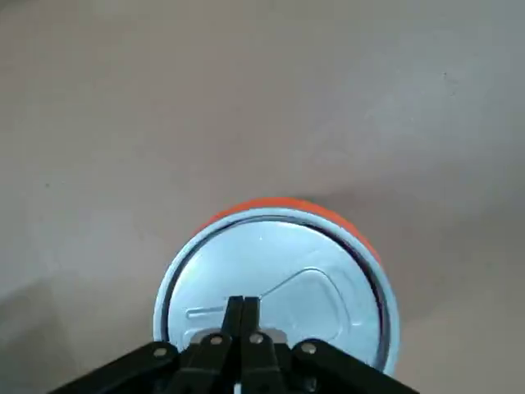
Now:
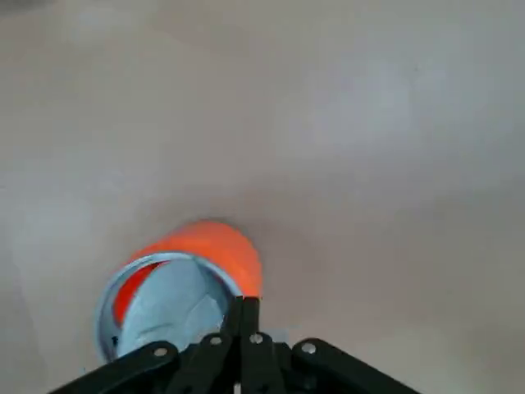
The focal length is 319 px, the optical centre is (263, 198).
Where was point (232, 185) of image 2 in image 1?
[299, 154]
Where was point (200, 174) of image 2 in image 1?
[257, 147]
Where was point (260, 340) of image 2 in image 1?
on the gripper
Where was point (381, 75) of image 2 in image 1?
out of view
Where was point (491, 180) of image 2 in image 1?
out of view
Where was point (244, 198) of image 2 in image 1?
[316, 169]
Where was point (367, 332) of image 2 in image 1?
[512, 329]
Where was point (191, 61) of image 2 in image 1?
[230, 16]
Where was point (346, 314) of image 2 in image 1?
[476, 307]
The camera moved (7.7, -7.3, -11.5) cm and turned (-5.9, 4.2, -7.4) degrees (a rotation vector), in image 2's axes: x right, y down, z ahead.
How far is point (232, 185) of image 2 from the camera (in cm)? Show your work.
Match in image 1: (299, 154)
Lens distortion: small
Corrected for the turn = (299, 154) rotated by (5.9, -4.2, 7.4) degrees = (284, 124)
Parallax in y = 124 − 185 = -61 px
Pixels from centre = 124 − 198 = -74 px
Depth = (focal length × move down − pixels from centre × move ahead) / parallax = (319 × (-7.3) − (-74) × (-11.5)) / (-61) = (-2328.7 − 851) / (-61) = -3179.7 / (-61) = 52.1 cm
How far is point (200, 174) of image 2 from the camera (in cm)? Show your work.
Match in image 1: (257, 147)
Lens distortion: small
Corrected for the turn = (257, 147) rotated by (5.9, -4.2, 7.4) degrees = (242, 111)
Parallax in y = 111 − 174 = -63 px
Pixels from centre = 111 − 198 = -87 px
Depth = (focal length × move down − pixels from centre × move ahead) / parallax = (319 × (-7.3) − (-87) × (-11.5)) / (-63) = (-2328.7 − 1000.5) / (-63) = -3329.2 / (-63) = 52.8 cm
